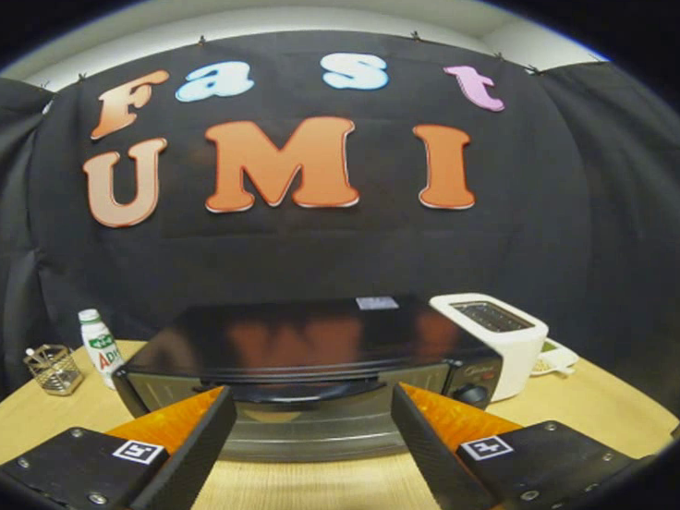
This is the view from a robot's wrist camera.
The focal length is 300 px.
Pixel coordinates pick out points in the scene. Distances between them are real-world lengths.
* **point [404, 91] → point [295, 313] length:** 70.3 centimeters
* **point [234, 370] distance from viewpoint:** 22.3 centimeters
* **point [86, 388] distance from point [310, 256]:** 63.2 centimeters
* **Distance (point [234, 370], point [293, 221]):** 53.3 centimeters
